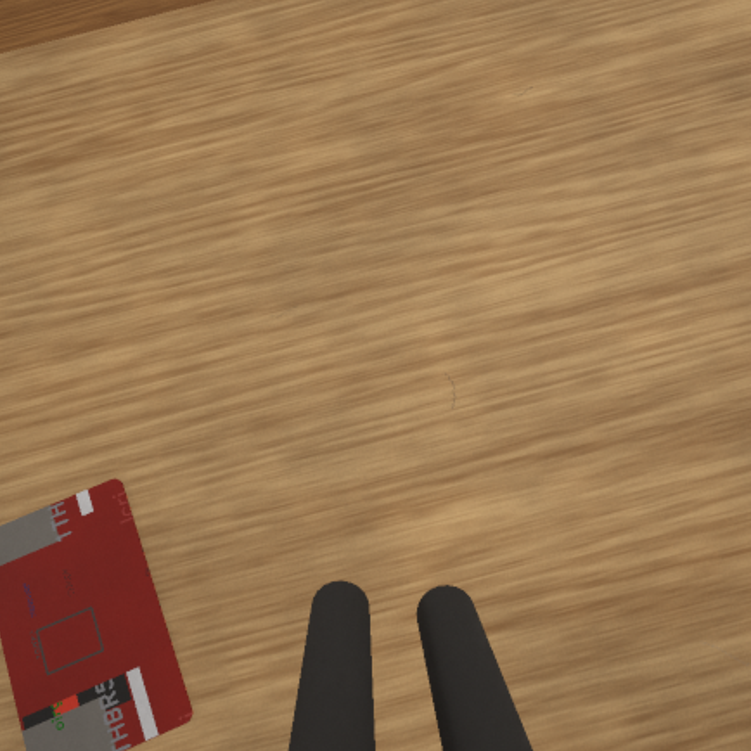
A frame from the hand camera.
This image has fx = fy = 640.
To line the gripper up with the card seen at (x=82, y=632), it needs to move 10.0 centimetres left.
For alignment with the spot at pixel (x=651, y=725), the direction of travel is right.
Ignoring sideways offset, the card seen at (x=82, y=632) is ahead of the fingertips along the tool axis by 7.6 centimetres.
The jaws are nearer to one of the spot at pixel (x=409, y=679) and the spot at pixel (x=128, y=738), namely the spot at pixel (x=409, y=679).
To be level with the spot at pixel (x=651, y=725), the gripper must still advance 5.6 centimetres.
